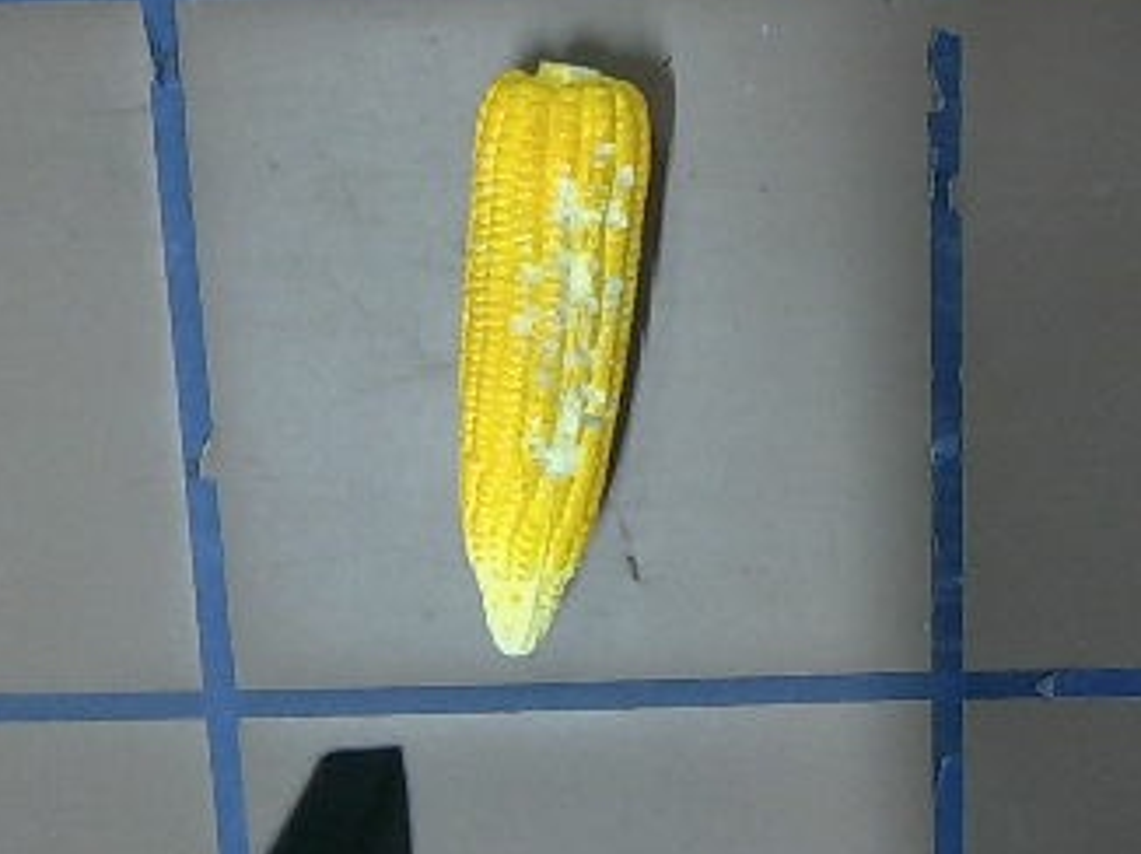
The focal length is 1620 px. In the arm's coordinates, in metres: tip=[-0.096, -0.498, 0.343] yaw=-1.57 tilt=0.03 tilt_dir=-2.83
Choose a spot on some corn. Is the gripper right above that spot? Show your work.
Corn: at (558, 201)
Spot straight below the gripper: (802, 222)
Gap right in the picture ≈ -0.071 m
Gap up in the picture ≈ 0.015 m
Picture right, in the arm's axes = (cos(yaw), sin(yaw)) = (cos(-1.57), sin(-1.57)) = (0.001, -1.000)
Picture up, in the arm's axes = (-sin(yaw), cos(yaw)) = (1.000, 0.001)
Move = gap right * picture right + gap up * picture up = -0.071 * (0.001, -1.000) + 0.015 * (1.000, 0.001) = (0.015, 0.071) m
Target = tip + move = (-0.096, -0.498) + (0.015, 0.071) = (-0.081, -0.427) m
Length of the move = sqrt(0.015^2 + 0.071^2) = 0.073 m
Lined up (within 0.02 m)? 0.073 >= 0.02, so no
